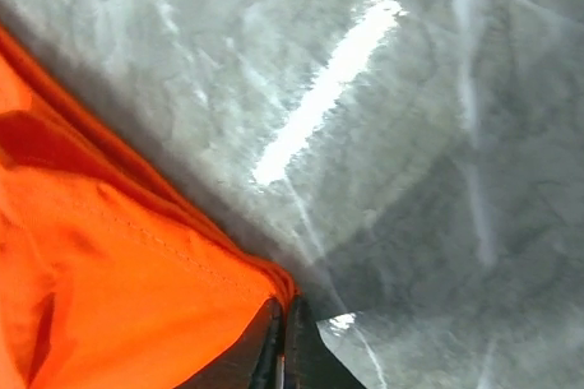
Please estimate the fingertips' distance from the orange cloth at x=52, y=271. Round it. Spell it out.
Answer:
nine centimetres
